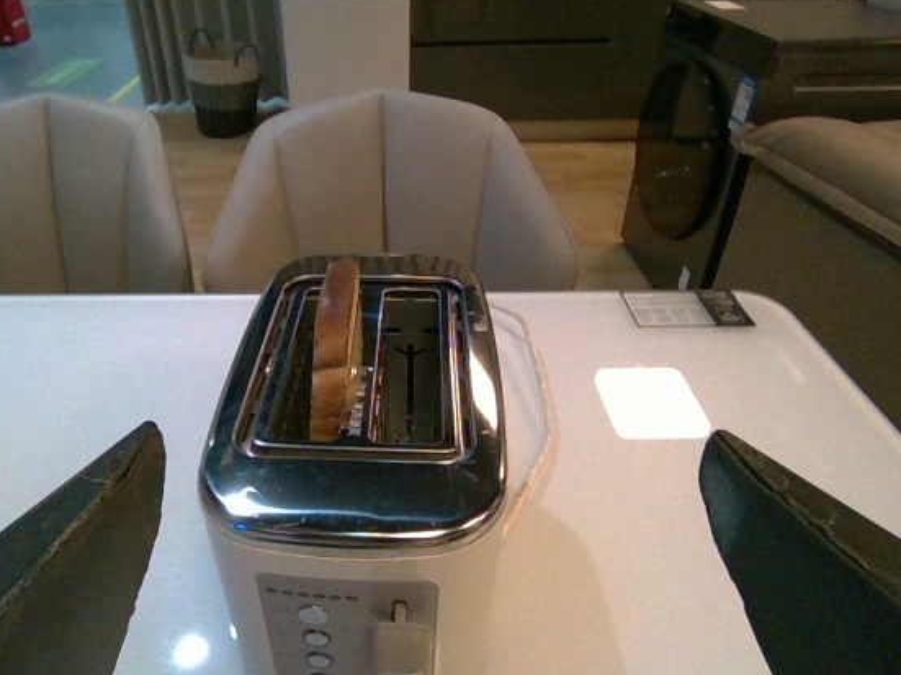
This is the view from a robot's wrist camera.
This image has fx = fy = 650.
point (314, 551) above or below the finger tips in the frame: below
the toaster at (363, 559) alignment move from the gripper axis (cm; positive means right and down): (-1.5, 16.8)
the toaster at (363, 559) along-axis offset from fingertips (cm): 11.3
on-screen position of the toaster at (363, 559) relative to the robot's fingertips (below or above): below
